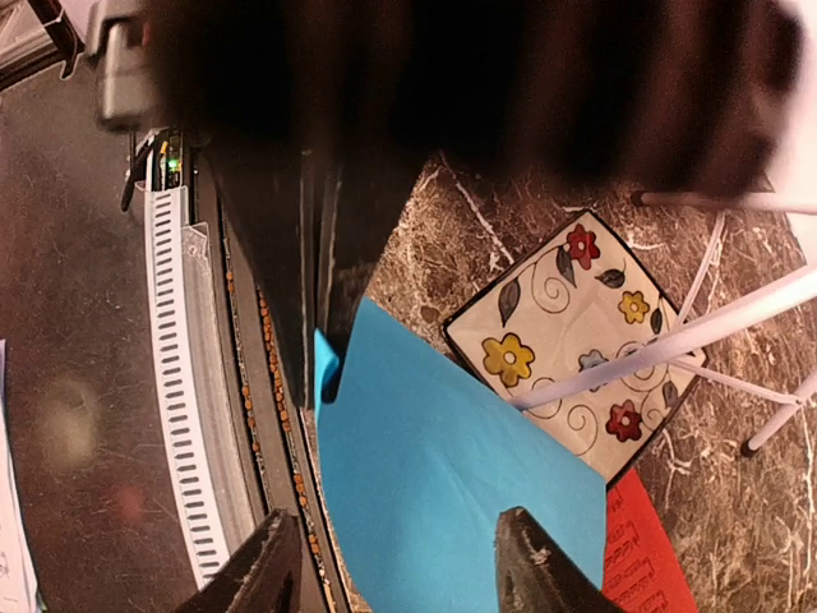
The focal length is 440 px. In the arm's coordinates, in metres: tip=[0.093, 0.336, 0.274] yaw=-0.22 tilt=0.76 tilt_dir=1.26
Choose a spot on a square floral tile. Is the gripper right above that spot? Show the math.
Square floral tile: at (580, 303)
Spot straight below the gripper: (373, 469)
Offset right in the picture ≈ 0.193 m
Offset up in the picture ≈ 0.144 m
Picture right, in the arm's axes = (cos(yaw), sin(yaw)) = (cos(-0.22), sin(-0.22)) = (0.976, -0.218)
Picture up, in the arm's axes = (-sin(yaw), cos(yaw)) = (0.218, 0.976)
Move = offset right · picture right + offset up · picture up = 0.193 · (0.976, -0.218) + 0.144 · (0.218, 0.976) = (0.220, 0.098) m
New position = tip + move = (0.093, 0.336) + (0.220, 0.098) = (0.313, 0.434) m
Distance to move = √(0.220² + 0.098²) = 0.241 m
Lined up (within 0.02 m)? 0.241 ≥ 0.02, so no
